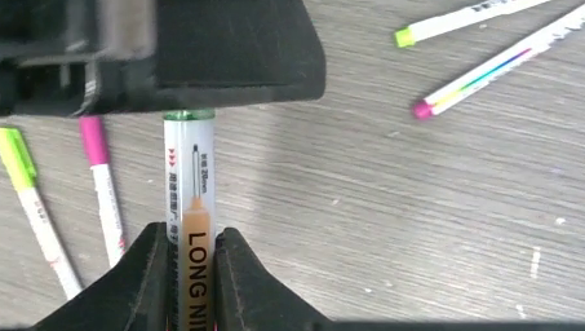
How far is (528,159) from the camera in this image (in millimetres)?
311

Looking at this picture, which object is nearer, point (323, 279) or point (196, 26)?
point (196, 26)

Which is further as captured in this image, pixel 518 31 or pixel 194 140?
pixel 518 31

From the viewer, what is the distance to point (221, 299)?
10.3cm

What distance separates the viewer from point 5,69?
2.62 inches

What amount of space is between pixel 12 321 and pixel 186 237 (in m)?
0.273

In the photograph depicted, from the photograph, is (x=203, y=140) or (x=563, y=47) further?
(x=563, y=47)

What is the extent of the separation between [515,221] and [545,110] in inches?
2.33

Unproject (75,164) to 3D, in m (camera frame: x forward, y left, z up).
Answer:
(0.325, 0.132, 0.000)

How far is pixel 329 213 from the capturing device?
12.47 inches

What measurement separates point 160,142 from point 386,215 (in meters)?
0.134

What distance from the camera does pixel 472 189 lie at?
12.31 inches

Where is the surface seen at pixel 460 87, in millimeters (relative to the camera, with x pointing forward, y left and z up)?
(304, -84, 40)

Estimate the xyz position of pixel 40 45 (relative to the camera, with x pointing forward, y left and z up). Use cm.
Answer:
(6.4, 3.0, 1.4)

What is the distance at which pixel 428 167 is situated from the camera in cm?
31.4

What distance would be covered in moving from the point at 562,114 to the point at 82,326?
0.291m

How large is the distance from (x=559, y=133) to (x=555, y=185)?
27mm

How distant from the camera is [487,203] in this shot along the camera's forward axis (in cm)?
31.2

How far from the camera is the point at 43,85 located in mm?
74

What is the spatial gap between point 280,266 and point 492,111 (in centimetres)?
13.9

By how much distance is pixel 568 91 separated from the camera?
310 millimetres
